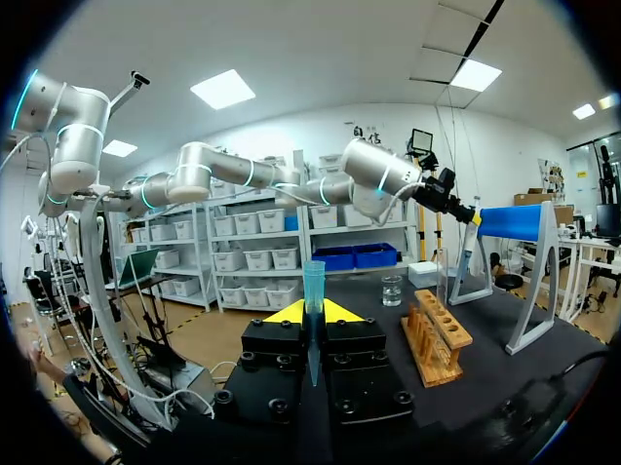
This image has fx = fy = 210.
Of the spot at pixel 359,279 and the spot at pixel 468,140, the camera is farther from the spot at pixel 468,140.
The distance from the camera to the spot at pixel 169,163 is 9.8 ft.
From the viewpoint of this photo, the spot at pixel 400,82 is 6.0 ft away.
As the crow flies, the spot at pixel 400,82 to the spot at pixel 359,279 is 7.9 ft.
The distance from the camera to the spot at pixel 242,230 is 7.4 ft.
The camera is separated from the spot at pixel 406,92 by 6.7 ft.
